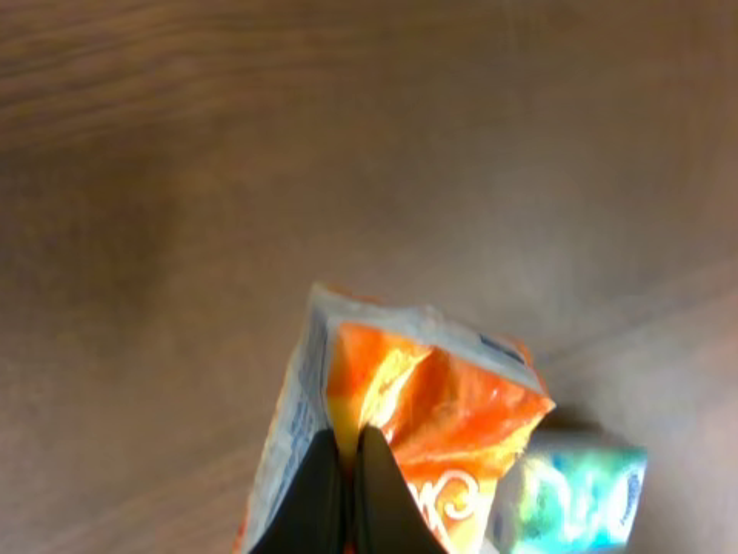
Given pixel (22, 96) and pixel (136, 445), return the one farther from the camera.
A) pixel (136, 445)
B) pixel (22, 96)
A
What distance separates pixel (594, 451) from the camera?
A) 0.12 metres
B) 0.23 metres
B
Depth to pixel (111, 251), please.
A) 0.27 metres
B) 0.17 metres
B
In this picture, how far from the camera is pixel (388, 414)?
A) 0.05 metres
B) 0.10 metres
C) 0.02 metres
B
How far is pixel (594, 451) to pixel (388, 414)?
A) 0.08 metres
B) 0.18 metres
B
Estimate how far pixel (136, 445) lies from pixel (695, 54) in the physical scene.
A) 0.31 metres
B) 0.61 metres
A
